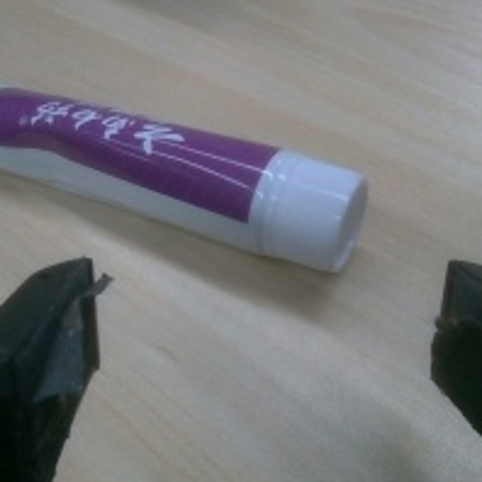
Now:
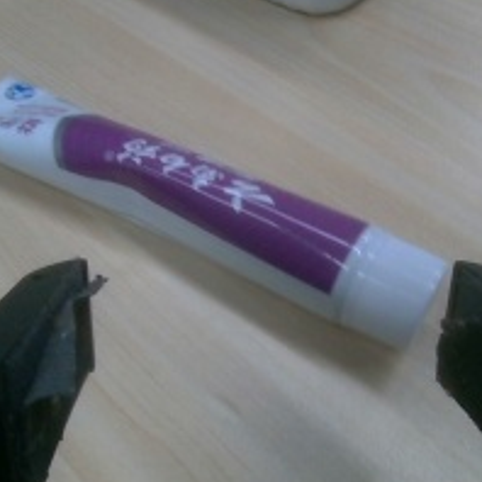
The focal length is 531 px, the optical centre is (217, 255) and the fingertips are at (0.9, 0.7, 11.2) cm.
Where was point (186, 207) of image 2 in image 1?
[103, 160]
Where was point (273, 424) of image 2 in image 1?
[210, 364]
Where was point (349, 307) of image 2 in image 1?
[268, 234]
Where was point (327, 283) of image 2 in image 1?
[243, 212]
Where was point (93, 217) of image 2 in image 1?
[23, 190]
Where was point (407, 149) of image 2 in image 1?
[337, 86]
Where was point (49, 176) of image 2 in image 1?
out of view
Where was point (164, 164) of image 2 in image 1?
[75, 120]
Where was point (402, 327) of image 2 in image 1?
[325, 246]
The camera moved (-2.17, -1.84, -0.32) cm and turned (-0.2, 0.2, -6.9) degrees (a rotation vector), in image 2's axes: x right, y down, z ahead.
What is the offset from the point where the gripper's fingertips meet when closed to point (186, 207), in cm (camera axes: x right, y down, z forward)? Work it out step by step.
In image 1: (103, 160)
Lens distortion: small
Without the rotation = (103, 160) rotated by (0.2, -0.2, 6.9) degrees = (113, 145)
Shift in x = 113 - 186 = -73 px
Pixels from centre = 113 - 217 = -104 px
Depth = (focal length * move right - pixels from centre * move ahead) / shift = (531 * (-2.17) - (-104) * (-0.32)) / (-73) = (-1152.27 - 33.28) / (-73) = -1185.55 / (-73) = 16.2 cm
Right of the camera = (x - centre x) * depth / focal length = (186 - 217) * 16.2 / 531 = -0.9 cm
Down from the camera = (y - centre y) * depth / focal length = (207 - 255) * 16.2 / 531 = -1.5 cm
From the fingertips = (right, down, depth) - fingertips = (-0.9, -1.5, 16.2) - (0.9, 0.7, 11.2) = (-1.8, -2.2, 5.0) cm
Would the fingertips close on that exact spot? no
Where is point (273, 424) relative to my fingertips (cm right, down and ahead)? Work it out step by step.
In image 1: (210, 364)
Lens distortion: small
Without the rotation = (210, 364) rotated by (0.2, -0.2, 6.9) degrees = (195, 360)
Shift in x = 195 - 273 = -78 px
Pixels from centre = 195 - 217 = -22 px
Depth = (focal length * move right - pixels from centre * move ahead) / shift = (531 * (-2.17) - (-22) * (-0.32)) / (-78) = (-1152.27 - 7.04) / (-78) = -1159.31 / (-78) = 14.9 cm
Right of the camera = (x - centre x) * depth / focal length = (273 - 217) * 14.9 / 531 = 1.6 cm
Down from the camera = (y - centre y) * depth / focal length = (424 - 255) * 14.9 / 531 = 4.7 cm
From the fingertips = (right, down, depth) - fingertips = (1.6, 4.7, 14.9) - (0.9, 0.7, 11.2) = (0.7, 4.0, 3.7) cm
Would the fingertips close on that exact spot? no
